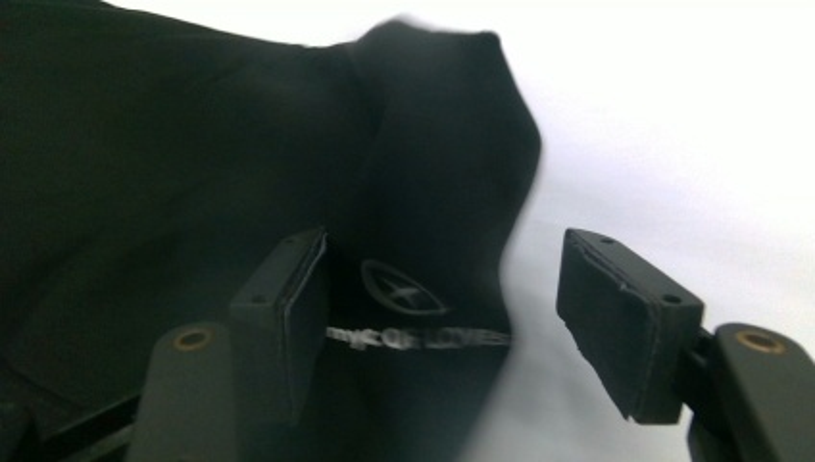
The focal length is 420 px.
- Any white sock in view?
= No.
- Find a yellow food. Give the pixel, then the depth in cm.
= Not visible.
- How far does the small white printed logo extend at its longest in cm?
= 2.7
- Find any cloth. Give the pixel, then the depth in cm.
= column 433, row 174, 13.9 cm
